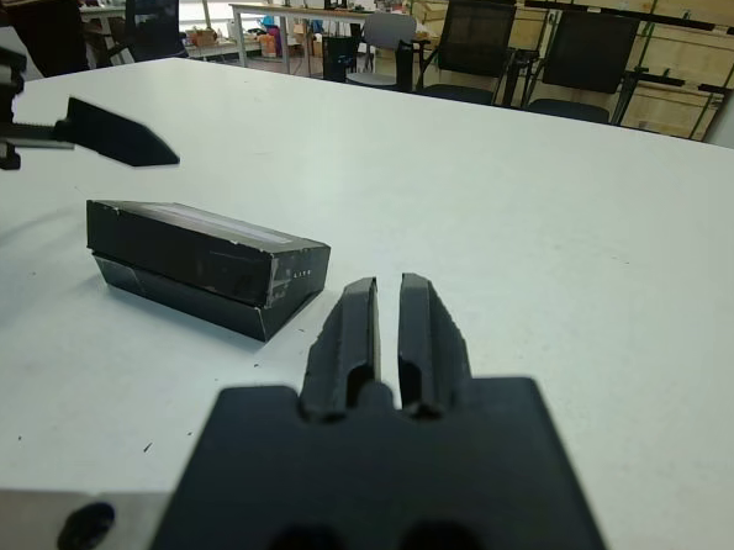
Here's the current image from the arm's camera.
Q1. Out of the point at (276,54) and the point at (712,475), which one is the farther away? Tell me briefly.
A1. The point at (276,54) is more distant.

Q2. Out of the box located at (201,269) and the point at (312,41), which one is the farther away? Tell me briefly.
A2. The point at (312,41) is more distant.

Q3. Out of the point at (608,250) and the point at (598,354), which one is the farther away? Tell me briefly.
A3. The point at (608,250) is more distant.

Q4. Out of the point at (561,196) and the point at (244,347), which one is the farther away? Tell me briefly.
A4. The point at (561,196) is more distant.

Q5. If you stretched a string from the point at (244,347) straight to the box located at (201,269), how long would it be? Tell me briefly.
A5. Looks like 40 mm.

